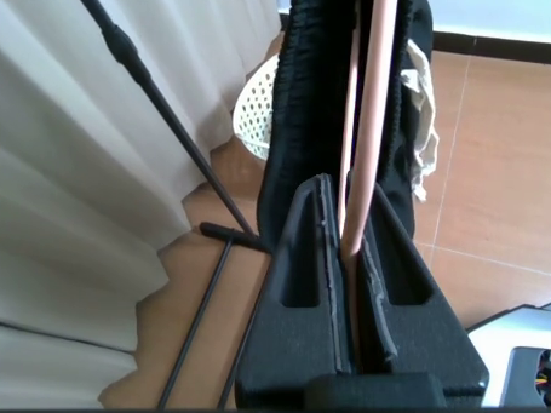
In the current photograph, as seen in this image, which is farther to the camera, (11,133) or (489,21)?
(489,21)

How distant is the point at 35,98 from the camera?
2.518ft

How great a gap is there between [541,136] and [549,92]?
7.89 inches

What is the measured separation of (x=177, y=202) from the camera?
132.8 cm

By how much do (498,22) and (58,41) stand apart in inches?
54.74

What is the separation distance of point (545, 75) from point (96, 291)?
164.6 cm

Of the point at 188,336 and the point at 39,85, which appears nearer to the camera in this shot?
the point at 39,85

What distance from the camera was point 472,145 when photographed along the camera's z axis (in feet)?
4.26

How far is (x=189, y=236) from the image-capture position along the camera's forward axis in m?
1.37

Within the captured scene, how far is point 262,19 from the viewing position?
156.9 cm

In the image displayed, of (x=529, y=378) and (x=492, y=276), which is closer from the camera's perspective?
(x=529, y=378)

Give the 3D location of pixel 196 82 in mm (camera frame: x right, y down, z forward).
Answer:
(-238, -378, 1228)

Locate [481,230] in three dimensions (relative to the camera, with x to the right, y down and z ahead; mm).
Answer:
(629, 74, 1161)

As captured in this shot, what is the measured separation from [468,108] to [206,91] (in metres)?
0.92

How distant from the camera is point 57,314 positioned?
3.067 feet

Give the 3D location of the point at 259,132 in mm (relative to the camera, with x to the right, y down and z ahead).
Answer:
(-50, -246, 1320)

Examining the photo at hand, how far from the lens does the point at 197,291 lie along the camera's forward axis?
127.6 centimetres

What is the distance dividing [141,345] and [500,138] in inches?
53.04

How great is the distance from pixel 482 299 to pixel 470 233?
207mm

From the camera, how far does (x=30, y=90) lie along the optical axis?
29.57 inches

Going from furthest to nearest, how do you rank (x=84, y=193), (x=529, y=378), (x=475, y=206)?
(x=475, y=206), (x=84, y=193), (x=529, y=378)

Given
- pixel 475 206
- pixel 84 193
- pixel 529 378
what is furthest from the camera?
pixel 475 206

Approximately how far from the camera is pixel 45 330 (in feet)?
2.92
